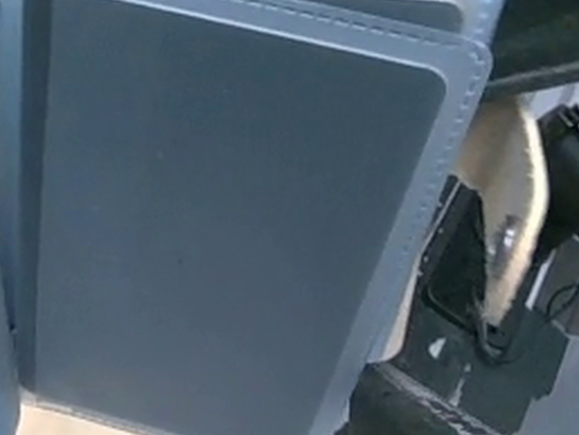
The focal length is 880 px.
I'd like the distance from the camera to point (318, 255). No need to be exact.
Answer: 13 centimetres
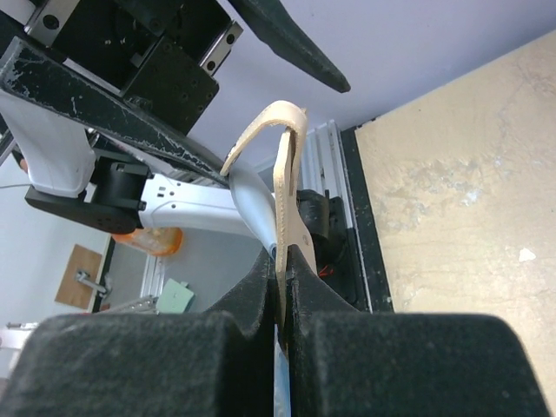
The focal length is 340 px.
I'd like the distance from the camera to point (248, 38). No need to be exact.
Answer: 57 centimetres
